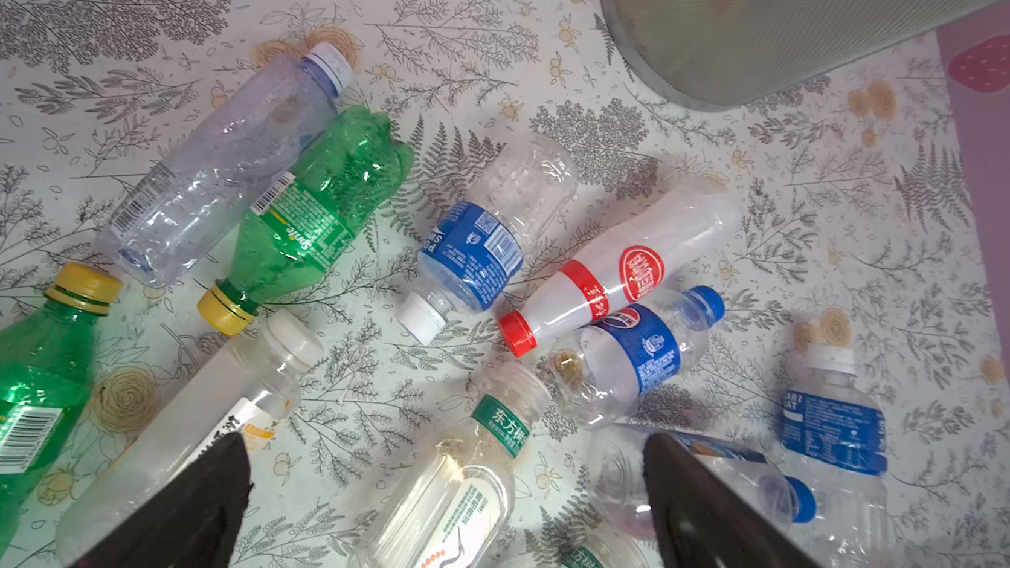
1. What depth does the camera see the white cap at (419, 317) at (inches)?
It's 10.5 inches away.
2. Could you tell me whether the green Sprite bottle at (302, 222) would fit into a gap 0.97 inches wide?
No
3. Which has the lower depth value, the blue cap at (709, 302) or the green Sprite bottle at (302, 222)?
The green Sprite bottle is the nearer one.
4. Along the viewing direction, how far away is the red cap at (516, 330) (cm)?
30.2 centimeters from the camera.
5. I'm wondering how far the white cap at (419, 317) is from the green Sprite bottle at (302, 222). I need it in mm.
I get 93 millimeters.
